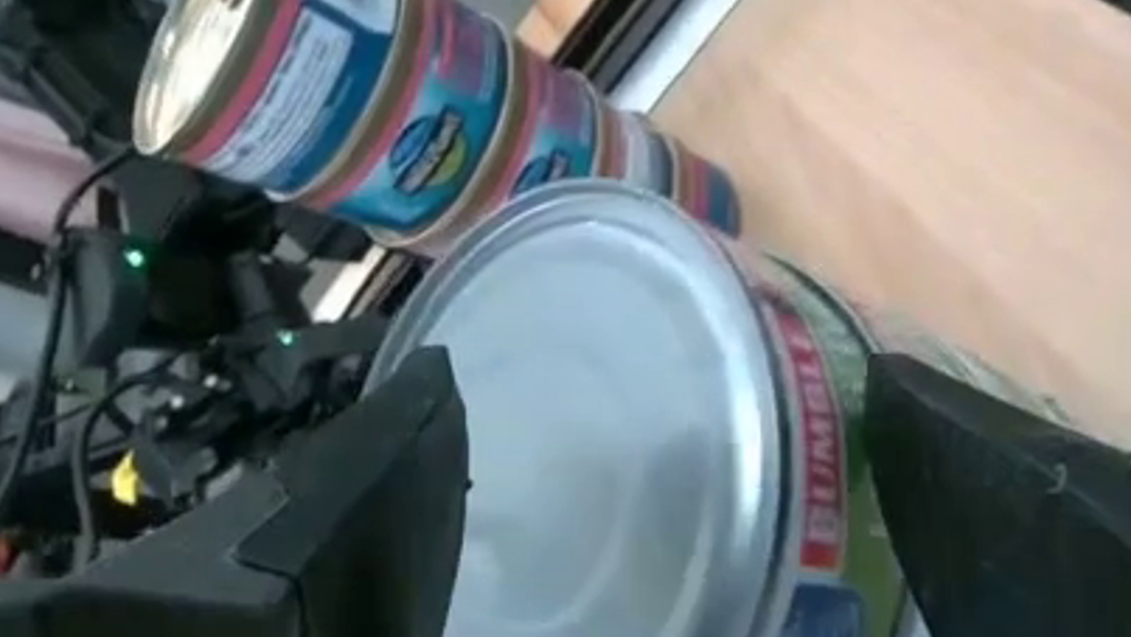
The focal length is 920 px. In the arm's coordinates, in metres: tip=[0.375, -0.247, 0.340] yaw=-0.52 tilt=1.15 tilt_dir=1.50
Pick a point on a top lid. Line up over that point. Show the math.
Top lid: pixel (590, 413)
Going straight down, the gripper lands at: (689, 397)
Offset right in the picture ≈ -0.017 m
Offset up in the picture ≈ 0.003 m
Picture right, in the arm's axes = (cos(yaw), sin(yaw)) = (cos(-0.52), sin(-0.52)) = (0.868, -0.497)
Picture up, in the arm's axes = (-sin(yaw), cos(yaw)) = (0.497, 0.868)
Move = offset right * picture right + offset up * picture up = -0.017 * (0.868, -0.497) + 0.003 * (0.497, 0.868) = (-0.013, 0.011) m
Goal = tip + move = (0.375, -0.247) + (-0.013, 0.011) = (0.362, -0.236) m
Distance to move = sqrt((-0.013)^2 + 0.011^2) = 0.017 m
Lined up to begin with (within 0.02 m)? 0.017 < 0.02, so yes
